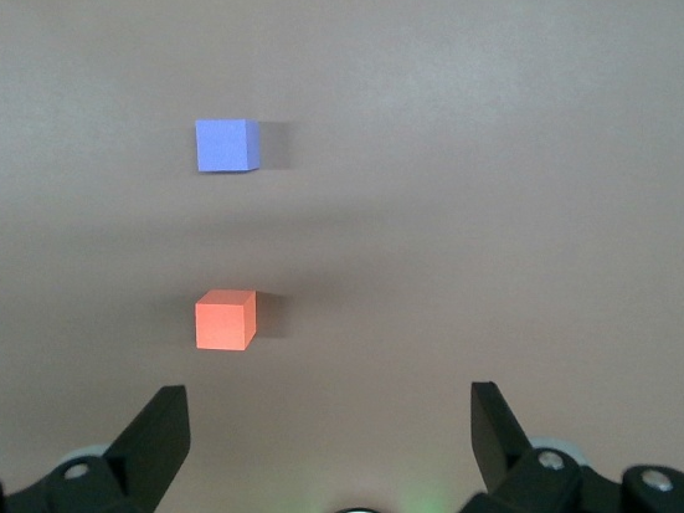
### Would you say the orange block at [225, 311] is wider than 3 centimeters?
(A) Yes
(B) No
(A)

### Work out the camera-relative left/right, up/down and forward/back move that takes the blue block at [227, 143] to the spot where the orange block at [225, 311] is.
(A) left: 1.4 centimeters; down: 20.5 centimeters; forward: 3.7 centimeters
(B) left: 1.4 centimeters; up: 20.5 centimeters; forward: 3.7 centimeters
(A)

